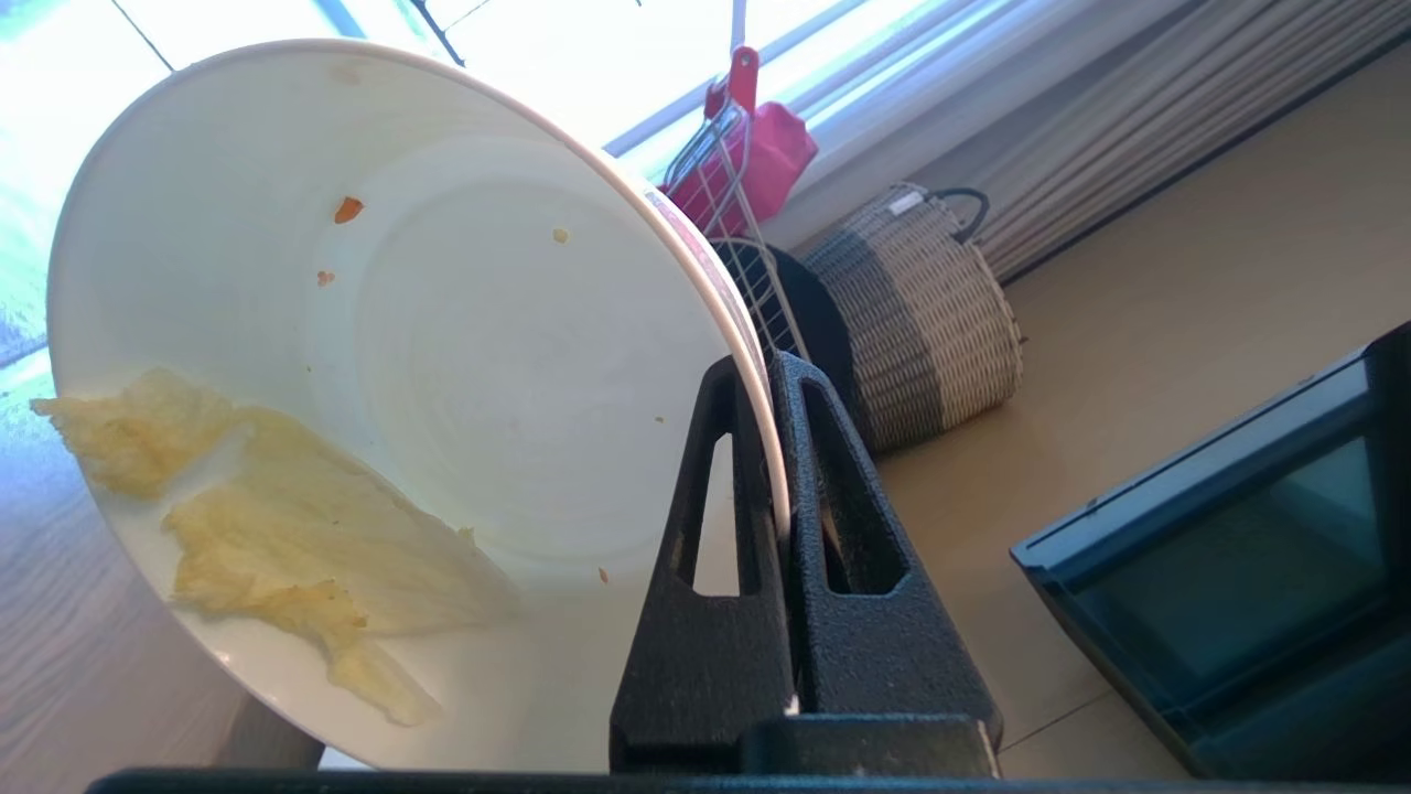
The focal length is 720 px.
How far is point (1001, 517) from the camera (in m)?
1.011
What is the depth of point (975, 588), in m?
0.942
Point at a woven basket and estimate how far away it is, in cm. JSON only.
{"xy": [898, 266], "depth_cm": 110.4}
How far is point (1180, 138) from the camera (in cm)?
144.1
